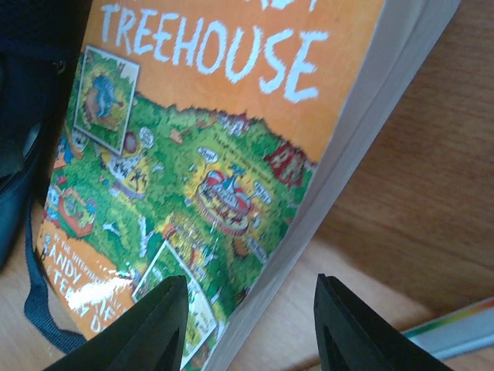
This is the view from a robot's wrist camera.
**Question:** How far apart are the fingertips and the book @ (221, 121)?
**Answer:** 55 millimetres

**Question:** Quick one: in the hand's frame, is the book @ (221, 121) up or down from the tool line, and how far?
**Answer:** 48 millimetres up

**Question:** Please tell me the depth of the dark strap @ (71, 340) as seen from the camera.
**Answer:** 167 millimetres

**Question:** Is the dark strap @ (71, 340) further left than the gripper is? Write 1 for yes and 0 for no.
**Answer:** 1

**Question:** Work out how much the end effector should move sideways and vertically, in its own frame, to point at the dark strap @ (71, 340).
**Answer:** 100 millimetres to the left, 79 millimetres down

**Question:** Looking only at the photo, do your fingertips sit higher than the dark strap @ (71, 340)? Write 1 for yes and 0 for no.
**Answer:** 1

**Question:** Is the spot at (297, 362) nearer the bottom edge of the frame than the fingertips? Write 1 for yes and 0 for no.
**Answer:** 1

